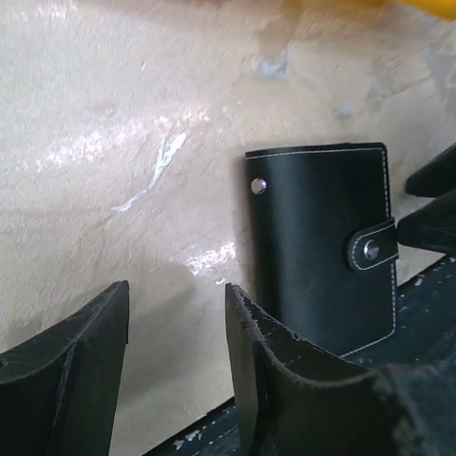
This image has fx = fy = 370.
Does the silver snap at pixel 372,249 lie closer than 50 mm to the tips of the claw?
no

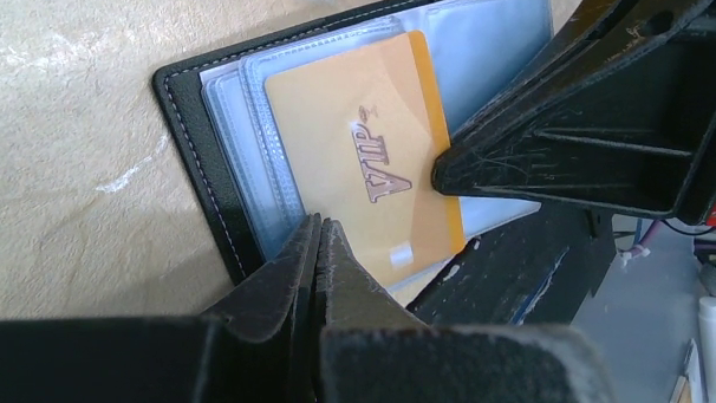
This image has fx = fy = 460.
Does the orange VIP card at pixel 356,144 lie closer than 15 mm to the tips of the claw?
no

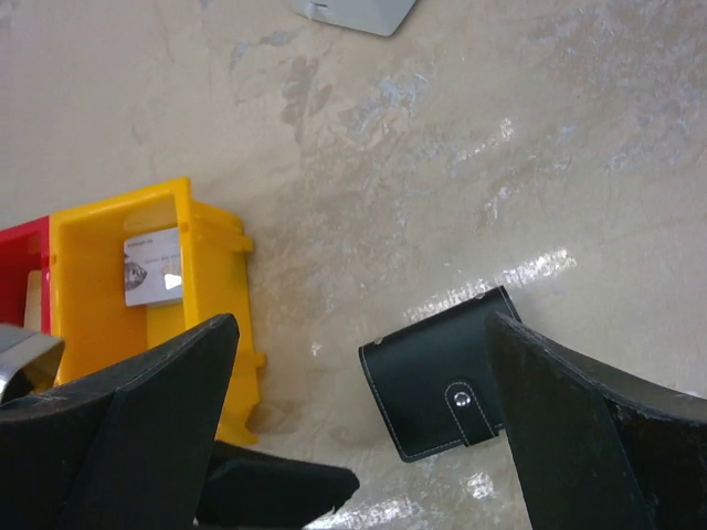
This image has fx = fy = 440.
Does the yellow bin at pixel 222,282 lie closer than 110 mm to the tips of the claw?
no

